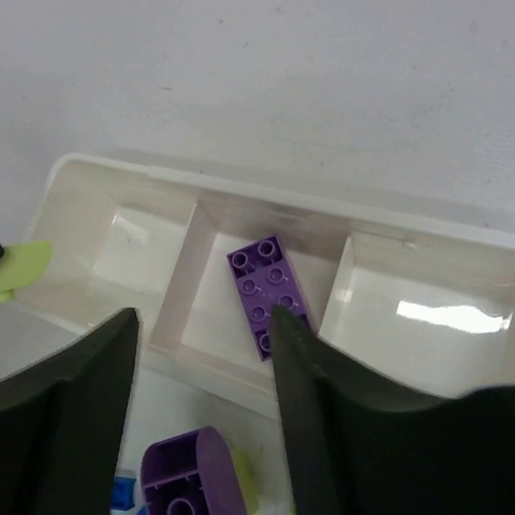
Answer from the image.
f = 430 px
After turning this image a quarter turn counterclockwise, is the purple lego near (263, 273) above or below the small blue brick near (122, 493)? Above
A mislabeled point sits on the purple lego near (263, 273) although it was supposed to mark the yellow-green lego near (25, 262). Is the mistake an offset to the right or left? Right
To put a marker next to the yellow-green lego near (25, 262) on the side farthest from the small blue brick near (122, 493), should it go on the right or left of the yellow-green lego near (25, 262) in the photo? Left
